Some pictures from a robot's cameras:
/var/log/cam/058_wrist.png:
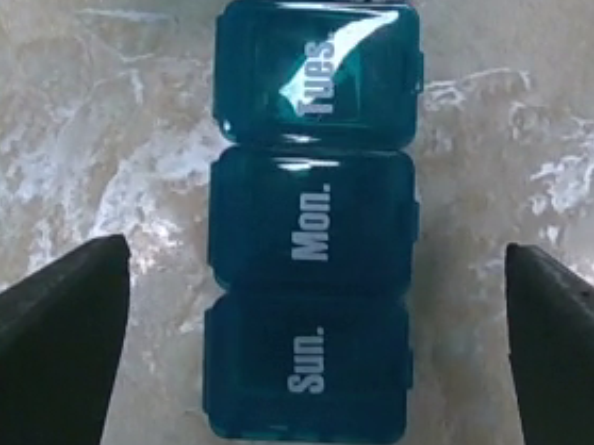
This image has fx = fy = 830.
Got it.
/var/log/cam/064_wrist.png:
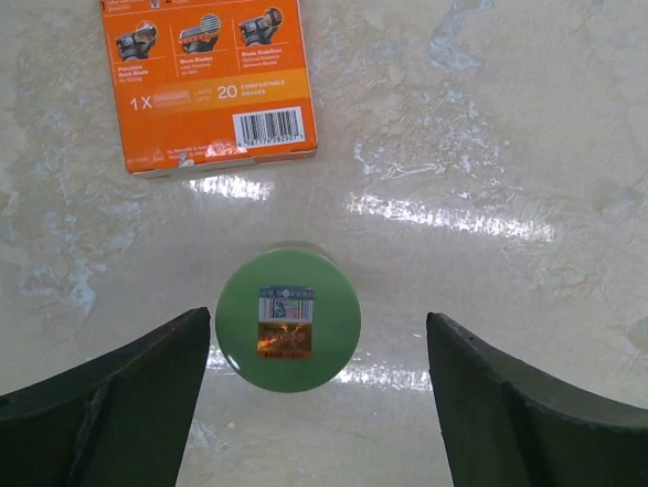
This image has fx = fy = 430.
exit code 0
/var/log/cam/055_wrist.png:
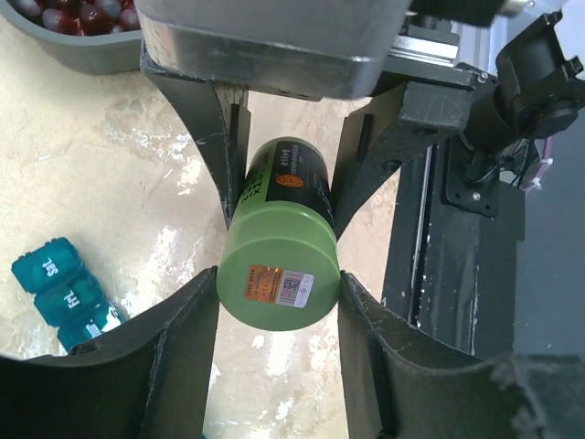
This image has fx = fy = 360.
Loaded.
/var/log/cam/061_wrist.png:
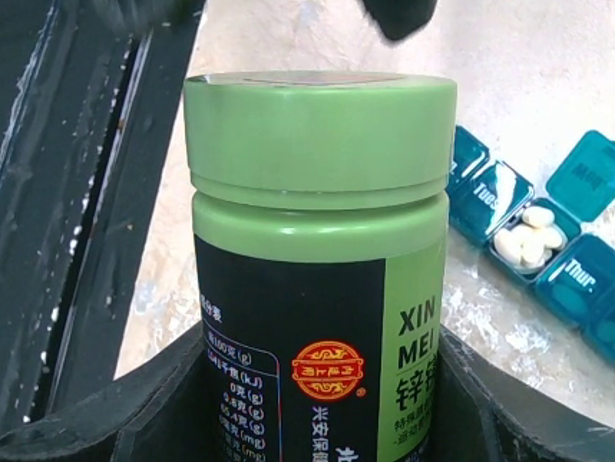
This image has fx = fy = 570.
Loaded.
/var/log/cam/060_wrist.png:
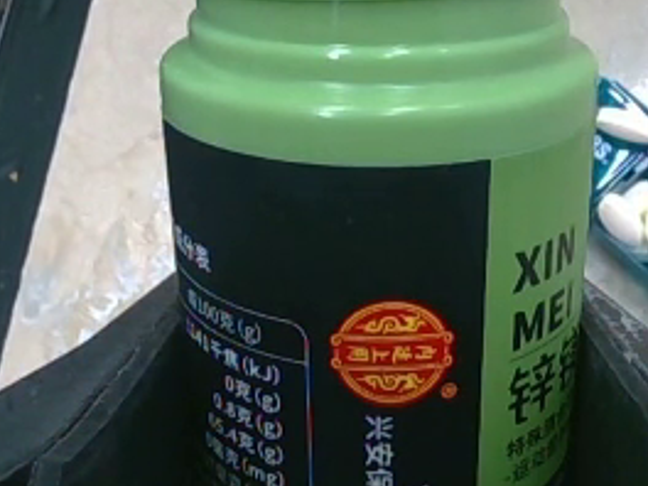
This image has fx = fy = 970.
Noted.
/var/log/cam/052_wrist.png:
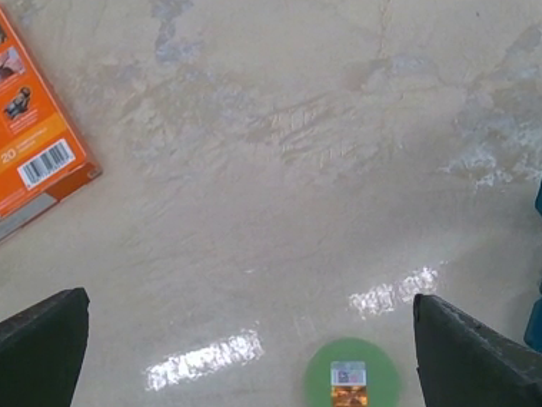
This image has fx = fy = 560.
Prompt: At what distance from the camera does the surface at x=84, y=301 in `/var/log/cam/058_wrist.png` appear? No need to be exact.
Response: 13 cm

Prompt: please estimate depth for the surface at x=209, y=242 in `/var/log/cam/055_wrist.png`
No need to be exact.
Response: 31 cm

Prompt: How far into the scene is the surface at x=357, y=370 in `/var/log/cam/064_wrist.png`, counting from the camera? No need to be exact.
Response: 25 cm

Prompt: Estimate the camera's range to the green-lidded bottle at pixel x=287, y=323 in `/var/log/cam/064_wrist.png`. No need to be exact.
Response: 14 cm

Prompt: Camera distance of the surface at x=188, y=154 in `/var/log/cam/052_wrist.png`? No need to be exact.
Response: 37 cm

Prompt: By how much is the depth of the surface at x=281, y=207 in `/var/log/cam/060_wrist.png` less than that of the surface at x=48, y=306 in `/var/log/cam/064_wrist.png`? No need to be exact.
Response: 15 cm

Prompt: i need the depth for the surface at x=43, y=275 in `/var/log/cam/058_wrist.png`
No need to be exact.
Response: 13 cm

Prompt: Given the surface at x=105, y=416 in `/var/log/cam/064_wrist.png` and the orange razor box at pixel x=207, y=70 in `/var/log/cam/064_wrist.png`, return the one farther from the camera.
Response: the orange razor box at pixel x=207, y=70 in `/var/log/cam/064_wrist.png`

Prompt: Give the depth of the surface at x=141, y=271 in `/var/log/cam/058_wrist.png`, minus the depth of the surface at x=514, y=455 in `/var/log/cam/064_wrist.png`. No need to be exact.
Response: 12 cm

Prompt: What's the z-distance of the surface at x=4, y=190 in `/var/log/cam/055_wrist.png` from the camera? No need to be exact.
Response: 28 cm

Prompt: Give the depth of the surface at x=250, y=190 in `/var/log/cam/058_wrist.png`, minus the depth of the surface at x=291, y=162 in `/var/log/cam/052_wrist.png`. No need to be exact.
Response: -19 cm

